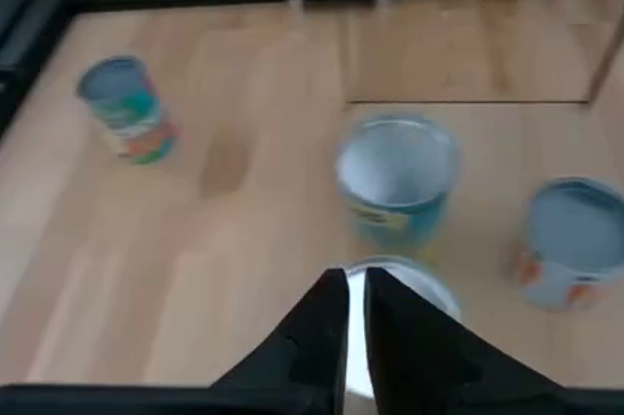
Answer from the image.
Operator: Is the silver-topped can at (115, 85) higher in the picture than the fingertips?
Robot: yes
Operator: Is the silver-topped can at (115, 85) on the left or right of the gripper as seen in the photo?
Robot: left
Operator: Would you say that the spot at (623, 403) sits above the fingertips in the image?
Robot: no
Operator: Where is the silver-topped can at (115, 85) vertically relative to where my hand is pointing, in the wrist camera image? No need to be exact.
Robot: up: 5 millimeters
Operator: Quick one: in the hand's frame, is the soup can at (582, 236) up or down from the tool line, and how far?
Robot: down: 59 millimeters
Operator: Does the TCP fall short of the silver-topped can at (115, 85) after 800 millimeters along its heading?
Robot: no
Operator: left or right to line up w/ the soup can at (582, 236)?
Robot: right
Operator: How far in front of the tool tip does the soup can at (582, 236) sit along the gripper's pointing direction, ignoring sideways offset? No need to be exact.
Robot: approximately 160 millimeters
